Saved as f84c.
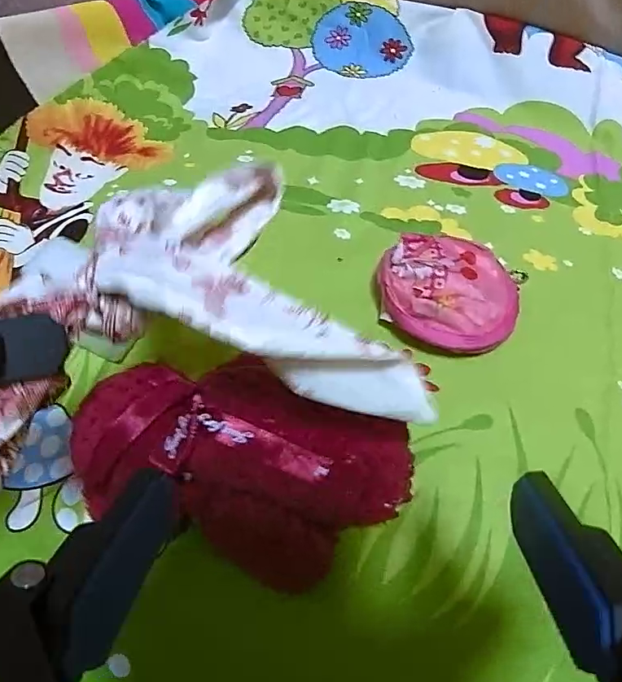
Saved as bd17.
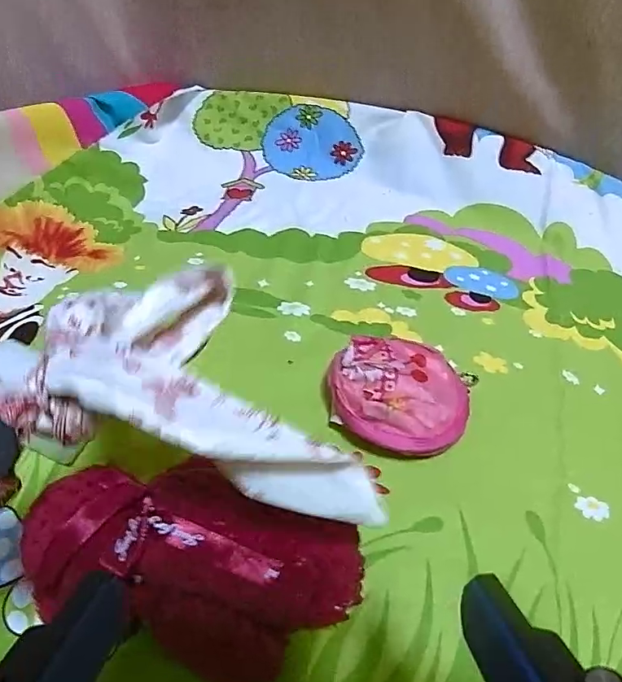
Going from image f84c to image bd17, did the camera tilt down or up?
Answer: up
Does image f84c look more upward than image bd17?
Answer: no
